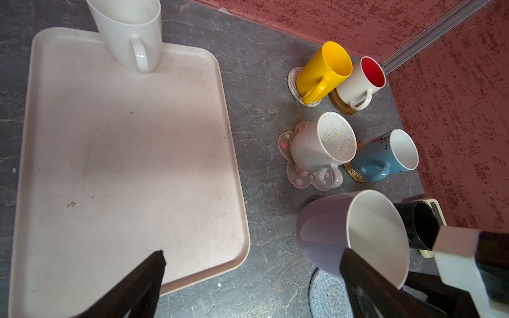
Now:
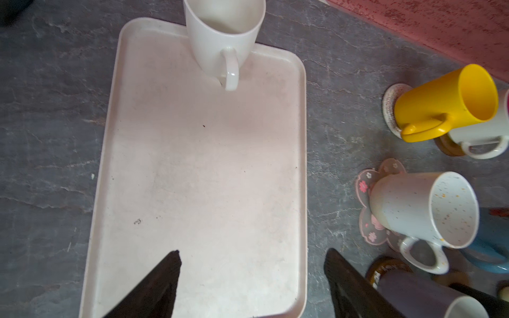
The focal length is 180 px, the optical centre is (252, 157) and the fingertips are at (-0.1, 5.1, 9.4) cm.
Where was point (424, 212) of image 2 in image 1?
[317, 142]
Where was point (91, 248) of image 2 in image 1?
[17, 236]
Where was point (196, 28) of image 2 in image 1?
[104, 23]
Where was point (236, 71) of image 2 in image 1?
[144, 53]
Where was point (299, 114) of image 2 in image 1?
[219, 95]
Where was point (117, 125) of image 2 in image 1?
[39, 121]
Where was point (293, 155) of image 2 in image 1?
[220, 128]
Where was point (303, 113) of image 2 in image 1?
[222, 94]
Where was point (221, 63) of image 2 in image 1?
[134, 53]
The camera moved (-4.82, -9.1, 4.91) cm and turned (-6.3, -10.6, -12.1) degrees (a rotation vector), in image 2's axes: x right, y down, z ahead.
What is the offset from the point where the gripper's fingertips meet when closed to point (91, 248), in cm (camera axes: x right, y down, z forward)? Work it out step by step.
Same point in image 1: (17, 236)
Lens distortion: small
With the camera's turn undone = (17, 236) rotated by (6.3, 10.6, 12.1) degrees = (88, 165)
Shift in y = 165 - 248 = -83 px
Pixels from centre = 165 - 157 = 8 px
Depth = (focal length × move down - pixels from centre × move ahead) / shift = (180 × (-9.1) - 8 × 4.91) / (-83) = (-1638 - 39.28) / (-83) = -1677.28 / (-83) = 20.2 cm
Right of the camera ≈ -18.2 cm
Down from the camera ≈ 9.7 cm
Offset = (right, down, depth) - fingertips = (-18.2, 9.7, 20.2) - (-0.1, 5.1, 9.4) = (-18.1, 4.6, 10.8) cm
Between the fingers? no
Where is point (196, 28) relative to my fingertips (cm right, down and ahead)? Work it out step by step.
Same point in image 1: (104, 23)
Lens distortion: small
With the camera's turn undone = (104, 23) rotated by (6.3, 10.6, 12.1) degrees = (173, -18)
Shift in y = -18 - 28 = -46 px
Pixels from centre = -18 - 157 = -175 px
Depth = (focal length × move down - pixels from centre × move ahead) / shift = (180 × (-9.1) - (-175) × 4.91) / (-46) = (-1638 - (-859.25)) / (-46) = -778.75 / (-46) = 16.9 cm
Right of the camera ≈ -5.3 cm
Down from the camera ≈ -11.4 cm
Offset = (right, down, depth) - fingertips = (-5.3, -11.4, 16.9) - (-0.1, 5.1, 9.4) = (-5.2, -16.5, 7.5) cm
Between the fingers? no
